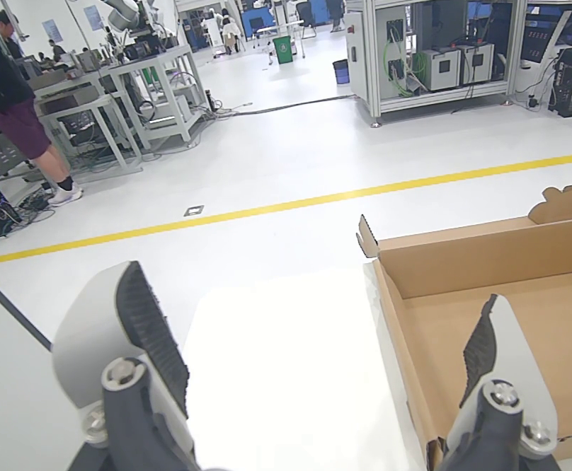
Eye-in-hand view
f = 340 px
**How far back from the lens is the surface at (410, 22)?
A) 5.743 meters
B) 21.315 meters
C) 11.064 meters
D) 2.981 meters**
D)

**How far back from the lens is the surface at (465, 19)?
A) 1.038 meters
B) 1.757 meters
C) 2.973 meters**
C)

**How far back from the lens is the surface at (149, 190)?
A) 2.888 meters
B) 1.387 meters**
A)

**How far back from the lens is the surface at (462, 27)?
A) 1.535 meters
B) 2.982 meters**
B)

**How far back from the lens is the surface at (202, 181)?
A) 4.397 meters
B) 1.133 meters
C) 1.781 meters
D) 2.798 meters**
D)

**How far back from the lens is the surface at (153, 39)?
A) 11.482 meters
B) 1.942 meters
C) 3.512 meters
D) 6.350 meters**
C)

